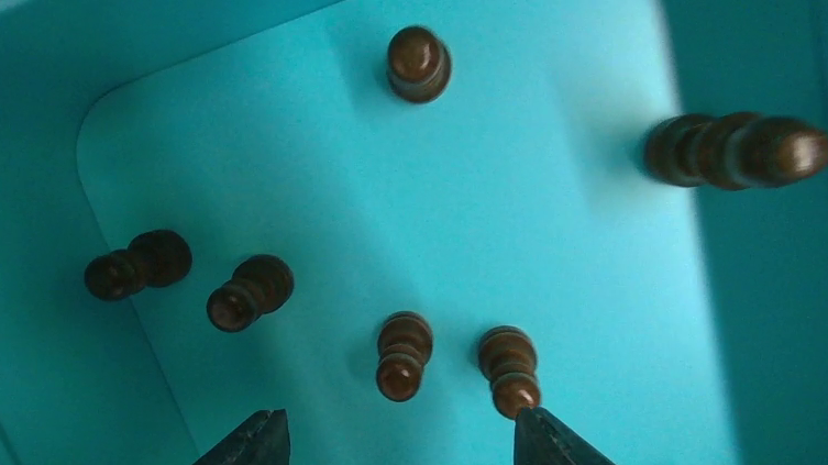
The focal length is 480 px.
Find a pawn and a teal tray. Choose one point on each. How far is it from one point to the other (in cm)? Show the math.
Pawn: pixel (151, 264), depth ≈ 12.1 cm
Teal tray: pixel (134, 115), depth ≈ 12.6 cm
Difference across the image ≈ 4.0 cm
Depth difference = 12.6 - 12.1 = 0.5 cm
Straight-line distance = √(difference across the image² + depth difference²) = √(4.0² + 0.5²) = 4.0 cm
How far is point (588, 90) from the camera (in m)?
0.112
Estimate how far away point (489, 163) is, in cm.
11.9
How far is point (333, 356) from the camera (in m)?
0.137
